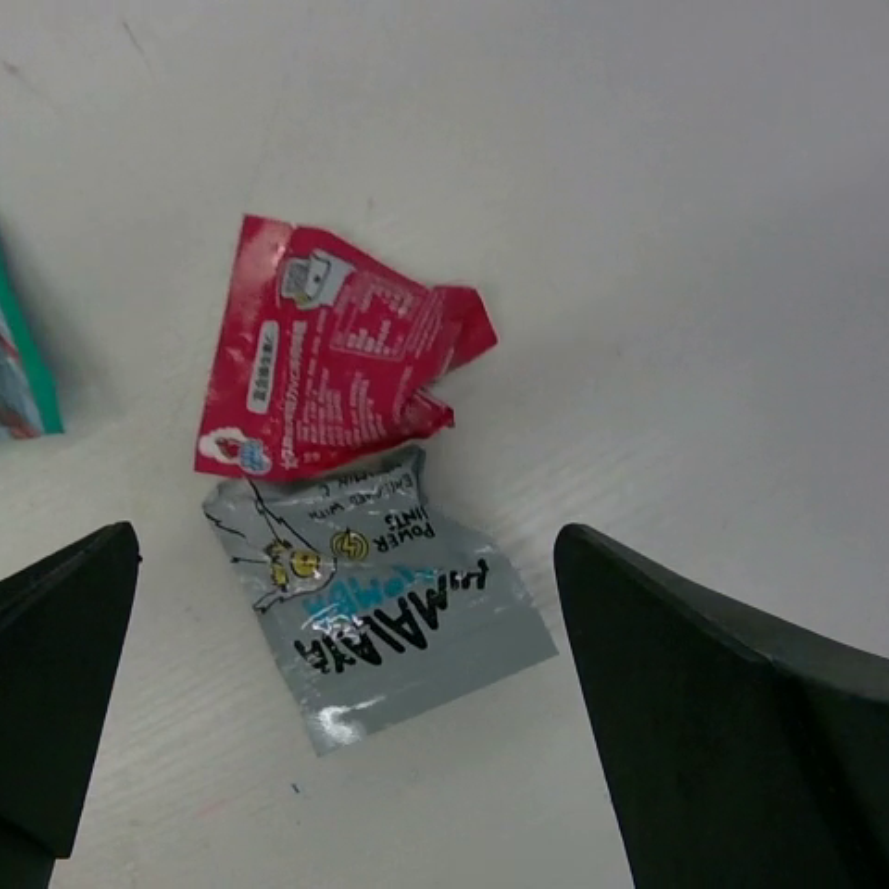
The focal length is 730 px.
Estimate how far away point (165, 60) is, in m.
0.24
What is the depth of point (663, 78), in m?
0.24
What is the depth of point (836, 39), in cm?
23.5
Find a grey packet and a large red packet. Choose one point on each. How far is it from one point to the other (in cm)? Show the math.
Grey packet: at (393, 610), depth ≈ 24.9 cm
Large red packet: at (334, 343), depth ≈ 22.5 cm
Offset in the image plane ≈ 9.0 cm
Depth offset = 24.9 - 22.5 = 2.4 cm
Straight-line distance = √(offset in the image plane² + depth offset²) = √(9.0² + 2.4²) = 9.3 cm
